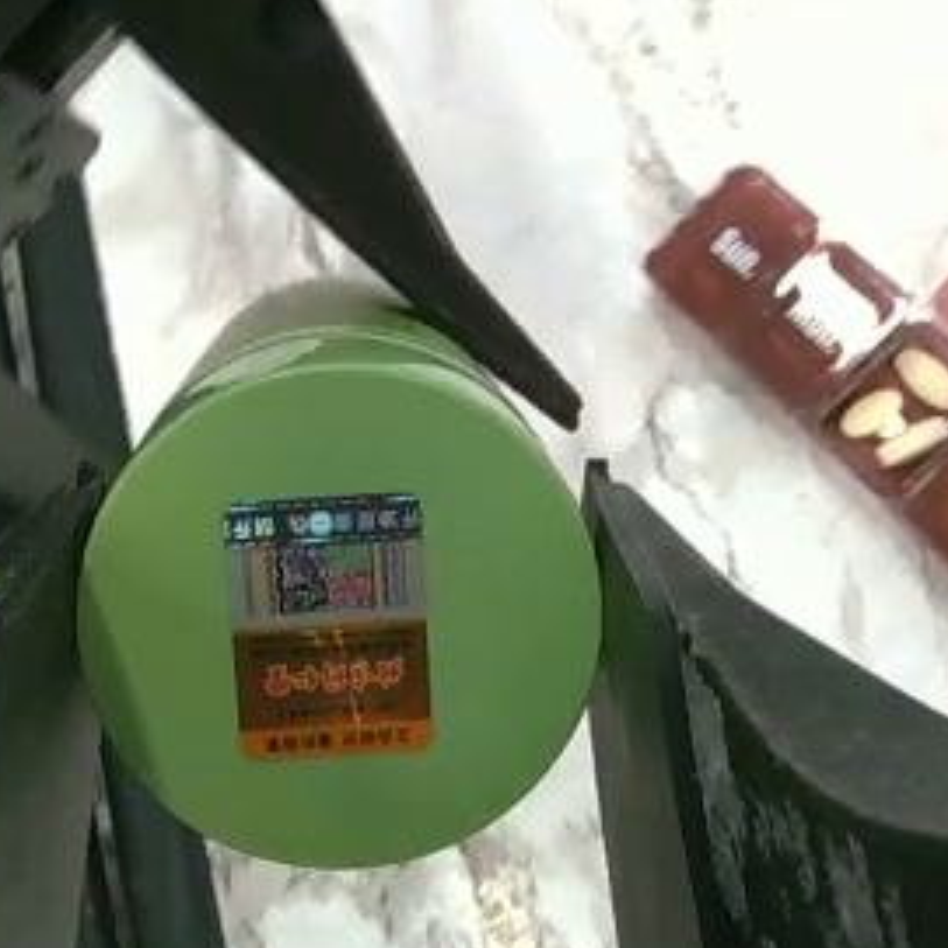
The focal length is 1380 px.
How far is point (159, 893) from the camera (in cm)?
8.4
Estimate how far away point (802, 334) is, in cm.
33.5
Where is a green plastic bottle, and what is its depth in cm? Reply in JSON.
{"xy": [341, 589], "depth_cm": 12.5}
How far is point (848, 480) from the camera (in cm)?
34.8
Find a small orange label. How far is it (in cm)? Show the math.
Pixel: (341, 690)
Endpoints: (329, 629), (337, 755)
Size in pixels = √((337 − 329)² + (755 − 629)²) = 126 px
Real size ≈ 1.2 cm
Distance = focal length × real size / size in pixels = 1380 × 1.2 / 126 = 13.1 cm
